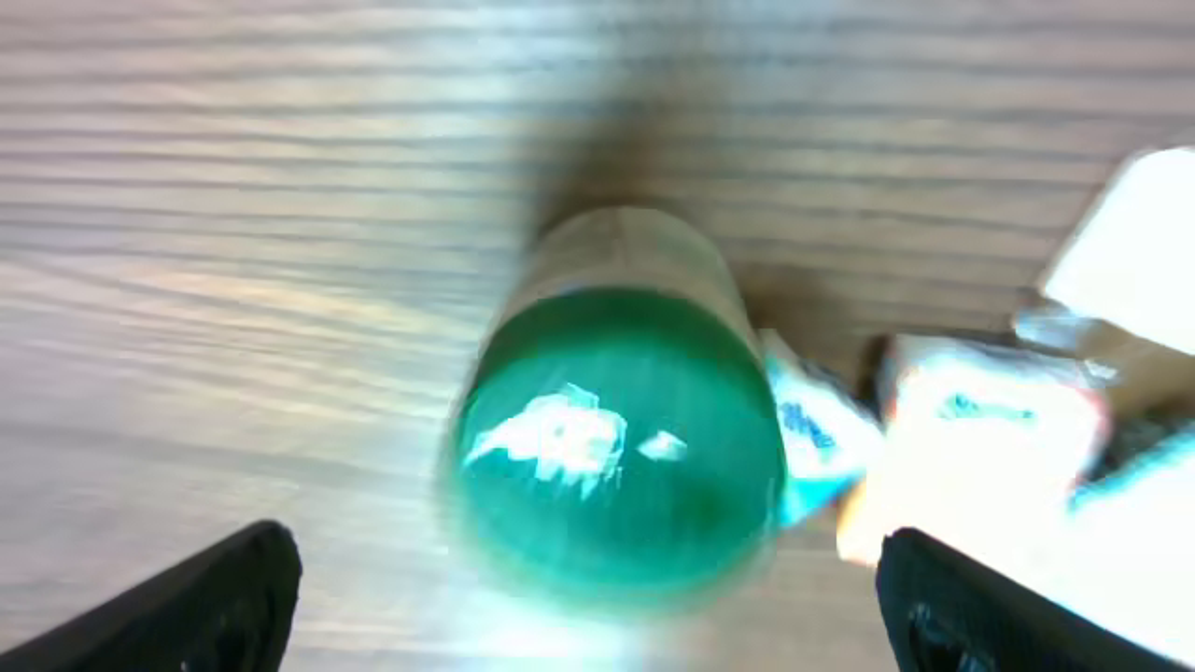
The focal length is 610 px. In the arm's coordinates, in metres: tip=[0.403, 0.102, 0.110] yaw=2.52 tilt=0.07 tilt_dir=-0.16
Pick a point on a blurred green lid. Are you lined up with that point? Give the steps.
Blurred green lid: at (617, 439)
Spot straight below the gripper: (599, 459)
Gap right in the image ≈ 0.004 m
Gap up in the image ≈ 0.005 m
Image right, in the arm's axes = (cos(yaw), sin(yaw)) = (cos(2.52), sin(2.52)) = (-0.813, 0.582)
Image up, in the arm's axes = (-sin(yaw), cos(yaw)) = (-0.582, -0.813)
Move = gap right * image right + gap up * image up = 0.004 * (-0.813, 0.582) + 0.005 * (-0.582, -0.813) = (-0.006, -0.002) m
New position = tip + move = (0.403, 0.102) + (-0.006, -0.002) = (0.397, 0.100) m
Distance to move = sqrt((-0.006)^2 + (-0.002)^2) = 0.006 m
Lined up (within 0.02 m)? 0.006 < 0.02, so yes
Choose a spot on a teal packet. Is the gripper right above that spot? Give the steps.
Teal packet: at (813, 430)
Spot straight below the gripper: (599, 459)
Gap right in the image ≈ 0.060 m
Gap up in the image ≈ -0.030 m (as if seen from straight overhead; perspective puts the point's pixel above the landing spot)
Image right, in the arm's axes = (cos(yaw), sin(yaw)) = (cos(2.52), sin(2.52)) = (-0.813, 0.582)
Image up, in the arm's axes = (-sin(yaw), cos(yaw)) = (-0.582, -0.813)
Move = gap right * image right + gap up * image up = 0.060 * (-0.813, 0.582) + (-0.030) * (-0.582, -0.813) = (-0.031, 0.059) m
New position = tip + move = (0.403, 0.102) + (-0.031, 0.059) = (0.372, 0.161) m
Distance to move = sqrt((-0.031)^2 + 0.059^2) = 0.067 m
Lined up (within 0.02 m)? 0.067 >= 0.02, so no
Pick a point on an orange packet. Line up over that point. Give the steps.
Orange packet: at (971, 458)
Spot straight below the gripper: (599, 459)
Gap right in the image ≈ 0.105 m
Gap up in the image ≈ -0.037 m
Image right, in the arm's axes = (cos(yaw), sin(yaw)) = (cos(2.52), sin(2.52)) = (-0.813, 0.582)
Image up, in the arm's axes = (-sin(yaw), cos(yaw)) = (-0.582, -0.813)
Move = gap right * image right + gap up * image up = 0.105 * (-0.813, 0.582) + (-0.037) * (-0.582, -0.813) = (-0.064, 0.091) m
New position = tip + move = (0.403, 0.102) + (-0.064, 0.091) = (0.339, 0.193) m
Distance to move = sqrt((-0.064)^2 + 0.091^2) = 0.111 m
Lined up already (within 0.02 m)? 0.111 >= 0.02, so no
